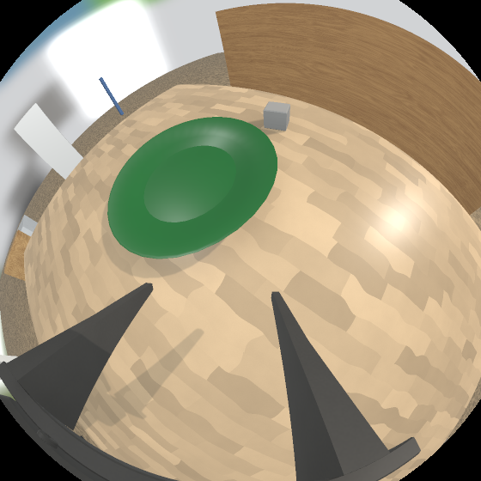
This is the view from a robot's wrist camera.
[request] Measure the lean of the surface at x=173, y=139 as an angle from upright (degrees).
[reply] 62
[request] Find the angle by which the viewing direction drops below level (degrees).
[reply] 67
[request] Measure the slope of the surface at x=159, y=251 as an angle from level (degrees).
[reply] 28
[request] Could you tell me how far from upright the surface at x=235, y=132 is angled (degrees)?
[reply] 61
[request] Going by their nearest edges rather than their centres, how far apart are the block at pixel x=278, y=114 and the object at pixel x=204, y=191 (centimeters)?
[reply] 3.0
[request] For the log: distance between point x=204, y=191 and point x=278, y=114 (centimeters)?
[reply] 14.5
